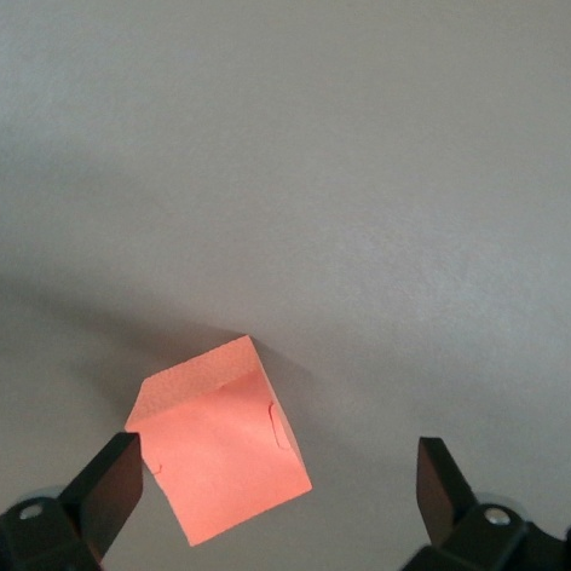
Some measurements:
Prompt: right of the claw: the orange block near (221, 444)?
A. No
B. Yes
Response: A

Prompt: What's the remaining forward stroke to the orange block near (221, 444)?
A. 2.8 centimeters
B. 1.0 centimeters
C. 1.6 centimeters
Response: A

